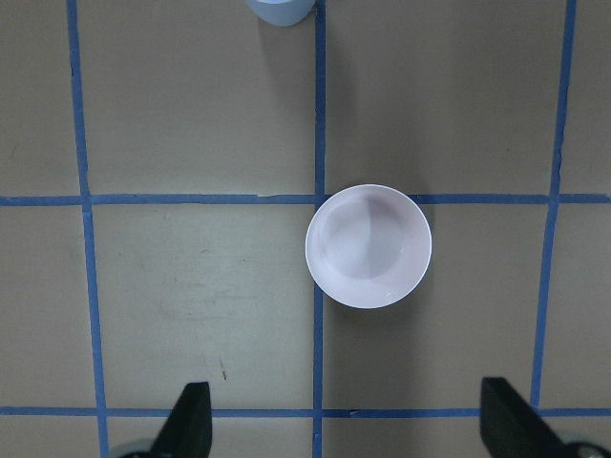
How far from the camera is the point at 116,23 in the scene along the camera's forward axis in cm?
41.9

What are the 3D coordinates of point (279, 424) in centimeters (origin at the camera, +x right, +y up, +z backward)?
(-3.8, -22.1, -50.1)

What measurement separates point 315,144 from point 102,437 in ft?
1.33

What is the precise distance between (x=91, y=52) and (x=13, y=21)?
0.247ft

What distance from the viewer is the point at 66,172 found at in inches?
17.65

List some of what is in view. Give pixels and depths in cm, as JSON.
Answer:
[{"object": "pale pink bowl", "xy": [368, 246], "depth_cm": 45.6}]

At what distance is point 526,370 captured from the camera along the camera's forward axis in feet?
1.63

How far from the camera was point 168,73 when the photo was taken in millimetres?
429

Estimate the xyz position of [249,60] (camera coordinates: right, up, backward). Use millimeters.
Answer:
(-61, 160, -427)

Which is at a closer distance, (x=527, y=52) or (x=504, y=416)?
(x=504, y=416)

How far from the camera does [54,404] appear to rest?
1.647 ft

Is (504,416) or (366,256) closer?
(504,416)

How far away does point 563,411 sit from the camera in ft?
1.66

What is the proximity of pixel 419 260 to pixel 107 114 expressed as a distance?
33.6 cm

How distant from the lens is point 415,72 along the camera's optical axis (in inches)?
16.89

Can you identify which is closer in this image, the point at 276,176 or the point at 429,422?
the point at 276,176

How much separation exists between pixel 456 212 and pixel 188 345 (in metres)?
0.32

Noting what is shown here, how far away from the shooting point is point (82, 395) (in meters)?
0.50
